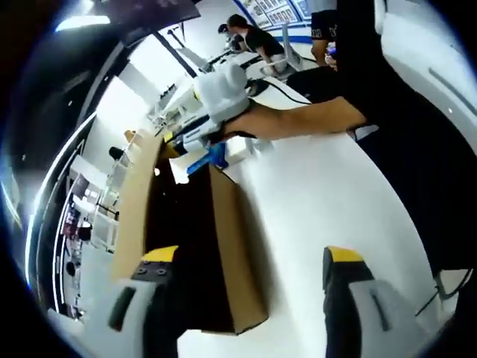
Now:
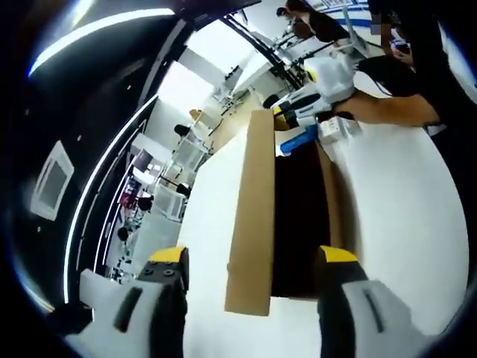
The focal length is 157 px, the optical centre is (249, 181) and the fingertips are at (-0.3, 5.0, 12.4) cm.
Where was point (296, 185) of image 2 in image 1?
[190, 212]
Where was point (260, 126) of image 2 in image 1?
[145, 154]
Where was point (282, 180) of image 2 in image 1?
[174, 207]
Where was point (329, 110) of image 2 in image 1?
[217, 130]
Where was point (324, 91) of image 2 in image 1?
[208, 110]
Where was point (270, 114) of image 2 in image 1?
[158, 141]
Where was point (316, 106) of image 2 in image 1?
[202, 128]
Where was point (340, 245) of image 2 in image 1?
[247, 269]
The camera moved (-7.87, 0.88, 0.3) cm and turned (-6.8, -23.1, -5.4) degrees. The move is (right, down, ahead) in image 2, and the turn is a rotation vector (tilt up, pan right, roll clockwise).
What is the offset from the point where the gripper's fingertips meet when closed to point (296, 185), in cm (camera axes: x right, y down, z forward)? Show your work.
Same point in image 1: (190, 212)
Lens distortion: too large to triangulate
Depth by eye ≈ 27.4 cm
Right of the camera ≈ 8.4 cm
Down from the camera ≈ 0.7 cm
Offset = (right, down, depth) - fingertips = (8.4, 0.7, 27.4) - (-0.3, 5.0, 12.4) = (8.7, -4.3, 15.0) cm
Would the fingertips close on that exact spot? no
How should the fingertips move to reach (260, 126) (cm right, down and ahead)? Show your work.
Same point in image 1: (145, 154)
Lens distortion: too large to triangulate
Depth by eye ≈ 24.3 cm
Right of the camera ≈ 1.8 cm
Down from the camera ≈ -8.9 cm
Offset = (right, down, depth) - fingertips = (1.8, -8.9, 24.3) - (-0.3, 5.0, 12.4) = (2.1, -13.9, 11.9) cm
Would the fingertips close on that exact spot? no
